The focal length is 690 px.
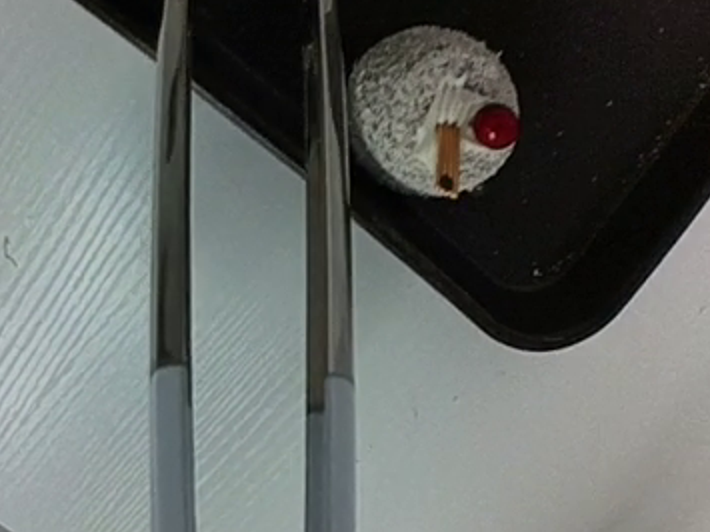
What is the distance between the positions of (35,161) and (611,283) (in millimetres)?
206

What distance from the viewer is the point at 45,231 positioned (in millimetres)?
209

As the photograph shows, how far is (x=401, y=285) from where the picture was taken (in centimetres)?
24.1

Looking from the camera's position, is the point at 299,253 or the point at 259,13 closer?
the point at 259,13

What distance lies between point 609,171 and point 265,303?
0.14 metres

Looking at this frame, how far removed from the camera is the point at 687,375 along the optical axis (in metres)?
0.28

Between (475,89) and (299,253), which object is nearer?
(475,89)

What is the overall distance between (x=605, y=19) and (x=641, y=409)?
0.533 ft

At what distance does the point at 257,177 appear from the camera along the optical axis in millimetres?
220

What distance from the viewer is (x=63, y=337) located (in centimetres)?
22.1

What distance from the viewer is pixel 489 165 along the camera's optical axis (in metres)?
0.20

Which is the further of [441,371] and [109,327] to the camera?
[441,371]

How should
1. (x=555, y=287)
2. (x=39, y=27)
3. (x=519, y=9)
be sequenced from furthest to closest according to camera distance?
(x=555, y=287), (x=519, y=9), (x=39, y=27)

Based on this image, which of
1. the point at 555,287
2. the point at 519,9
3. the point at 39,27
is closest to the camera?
the point at 39,27

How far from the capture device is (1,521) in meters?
0.23

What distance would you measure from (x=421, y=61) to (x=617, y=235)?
10.8cm

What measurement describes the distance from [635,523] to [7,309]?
29.4cm

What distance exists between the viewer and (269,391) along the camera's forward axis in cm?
24.2

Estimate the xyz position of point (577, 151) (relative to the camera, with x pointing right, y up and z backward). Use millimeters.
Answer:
(81, 42, -241)

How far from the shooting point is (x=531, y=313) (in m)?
0.24

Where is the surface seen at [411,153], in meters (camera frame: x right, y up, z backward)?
(0.017, 0.033, -0.201)

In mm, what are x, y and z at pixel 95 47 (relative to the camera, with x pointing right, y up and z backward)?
(-80, 70, -197)
